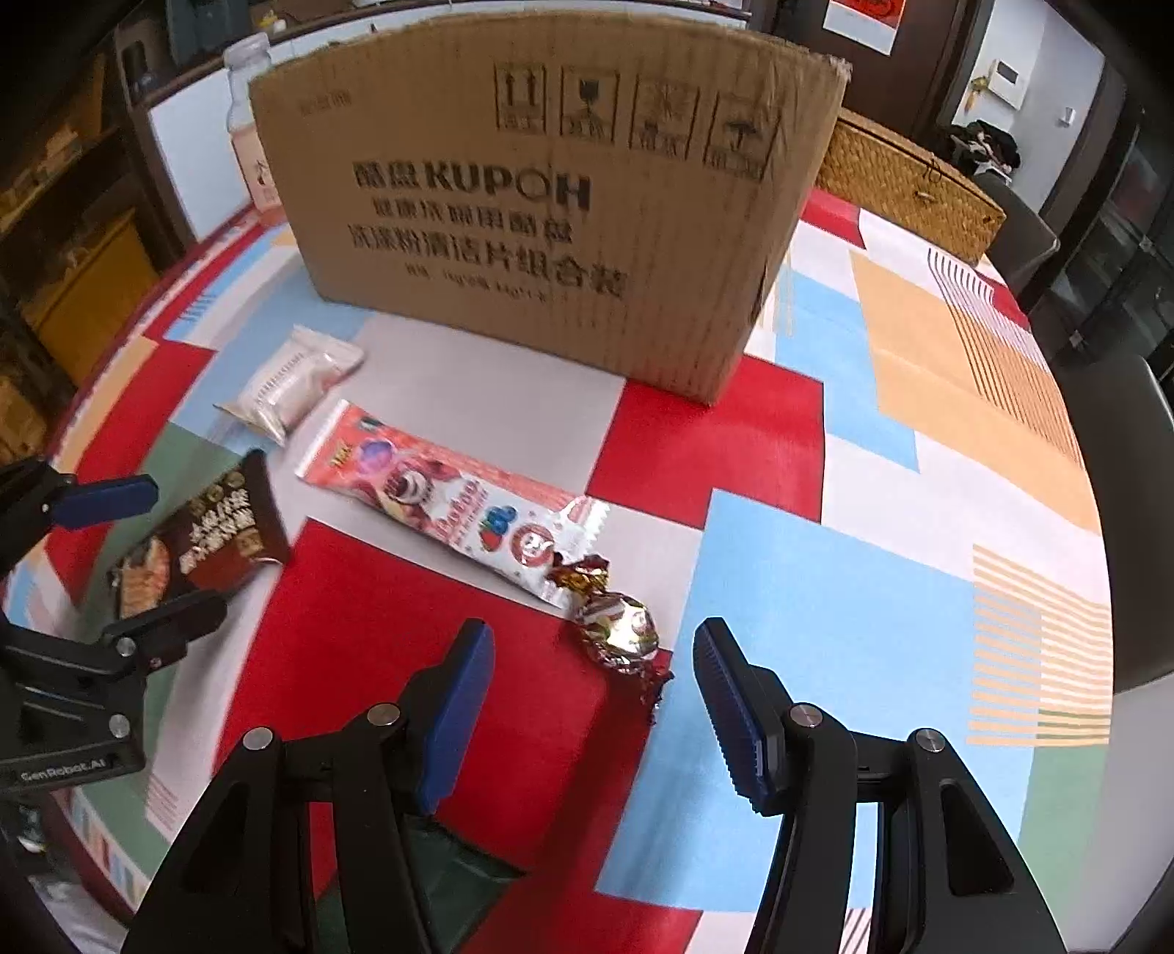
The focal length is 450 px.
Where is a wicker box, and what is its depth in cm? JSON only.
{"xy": [874, 166], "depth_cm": 29.3}
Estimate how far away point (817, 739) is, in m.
0.068
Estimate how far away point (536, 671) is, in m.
0.141
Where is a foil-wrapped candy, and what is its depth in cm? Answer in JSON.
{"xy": [617, 627], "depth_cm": 13.4}
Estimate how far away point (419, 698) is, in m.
0.084
